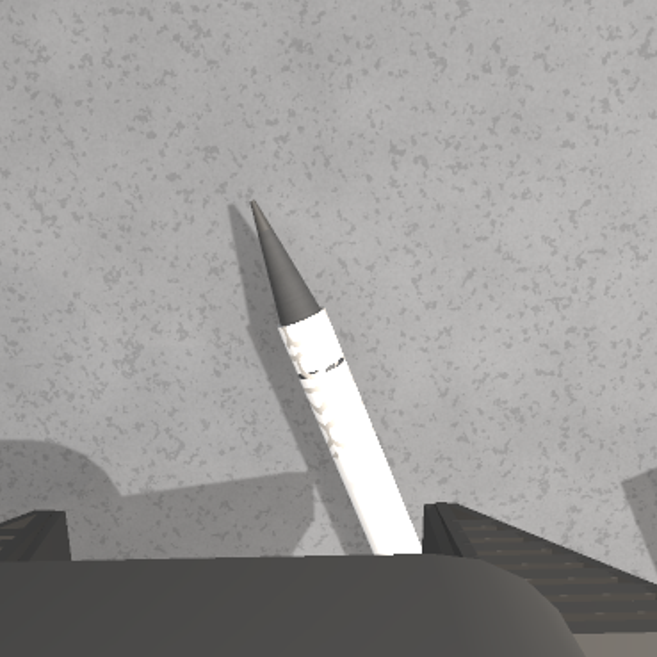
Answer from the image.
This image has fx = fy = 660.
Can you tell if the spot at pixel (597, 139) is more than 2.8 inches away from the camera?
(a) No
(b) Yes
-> (b) Yes
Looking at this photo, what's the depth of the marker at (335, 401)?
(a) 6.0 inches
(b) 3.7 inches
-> (a) 6.0 inches
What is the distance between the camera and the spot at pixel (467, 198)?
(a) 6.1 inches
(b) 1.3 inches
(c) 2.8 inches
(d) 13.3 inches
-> (a) 6.1 inches
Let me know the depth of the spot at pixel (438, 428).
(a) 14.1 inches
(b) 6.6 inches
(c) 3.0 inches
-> (b) 6.6 inches
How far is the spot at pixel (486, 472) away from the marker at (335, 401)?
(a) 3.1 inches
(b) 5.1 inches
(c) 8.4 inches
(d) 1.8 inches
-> (d) 1.8 inches
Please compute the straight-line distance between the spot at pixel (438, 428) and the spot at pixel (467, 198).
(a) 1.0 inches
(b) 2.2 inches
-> (b) 2.2 inches
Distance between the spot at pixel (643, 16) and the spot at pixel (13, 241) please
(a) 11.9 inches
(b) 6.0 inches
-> (b) 6.0 inches
